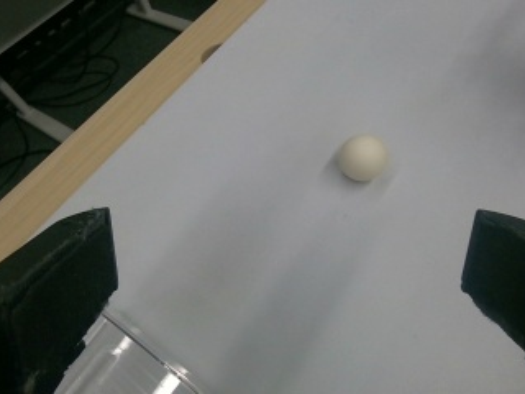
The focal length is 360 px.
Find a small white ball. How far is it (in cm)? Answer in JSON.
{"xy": [360, 156], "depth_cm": 29.5}
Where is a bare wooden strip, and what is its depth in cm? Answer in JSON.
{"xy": [76, 156], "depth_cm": 42.6}
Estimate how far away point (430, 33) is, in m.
0.408
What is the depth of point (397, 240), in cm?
29.2
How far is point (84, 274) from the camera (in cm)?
7.4
